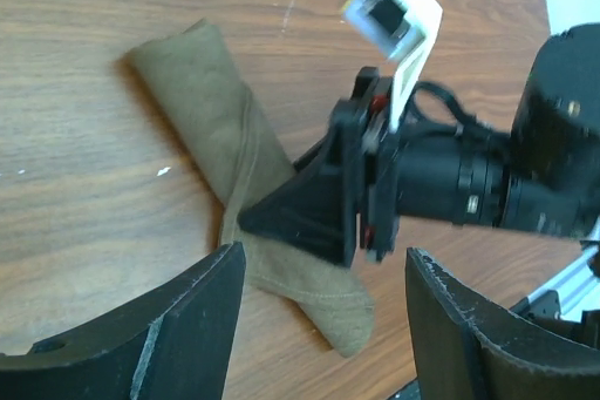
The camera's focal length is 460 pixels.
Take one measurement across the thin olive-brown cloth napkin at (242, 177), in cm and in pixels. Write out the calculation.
Physical size ≈ 26.3 cm
Edges: (164, 39), (344, 356)
Size in the image = √((344 − 164)² + (356 − 39)²) = 365 px
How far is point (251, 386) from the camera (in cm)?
31.4
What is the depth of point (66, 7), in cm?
25.2
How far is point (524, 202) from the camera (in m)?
0.232
